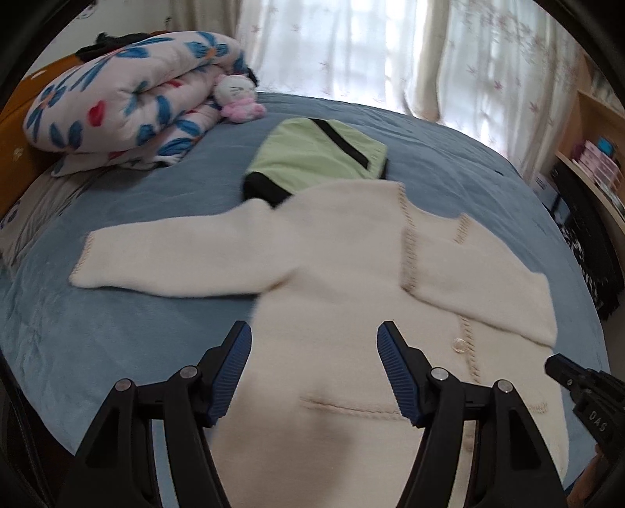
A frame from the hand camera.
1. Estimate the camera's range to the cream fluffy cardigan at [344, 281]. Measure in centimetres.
31.5 centimetres
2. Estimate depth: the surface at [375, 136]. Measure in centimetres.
68.8 centimetres
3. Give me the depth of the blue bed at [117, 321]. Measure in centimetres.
24.4 centimetres
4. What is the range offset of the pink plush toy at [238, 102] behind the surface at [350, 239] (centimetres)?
28.5 centimetres
